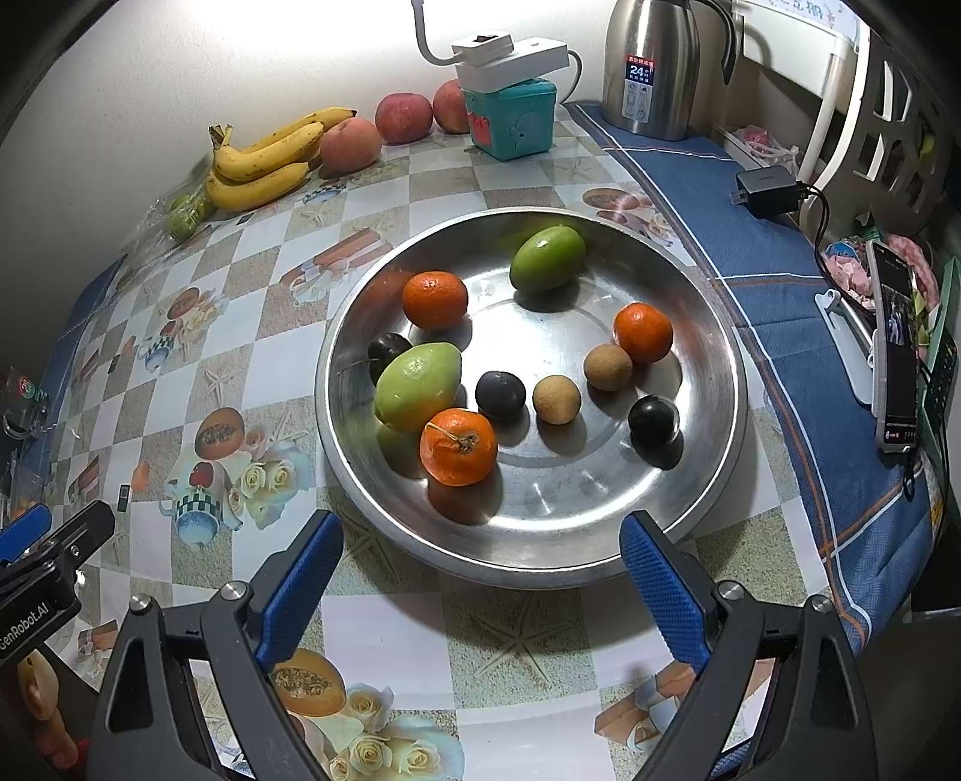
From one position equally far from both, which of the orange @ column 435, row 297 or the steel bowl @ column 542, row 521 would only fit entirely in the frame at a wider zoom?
the steel bowl

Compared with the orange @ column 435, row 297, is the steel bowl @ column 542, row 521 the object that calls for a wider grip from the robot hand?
yes

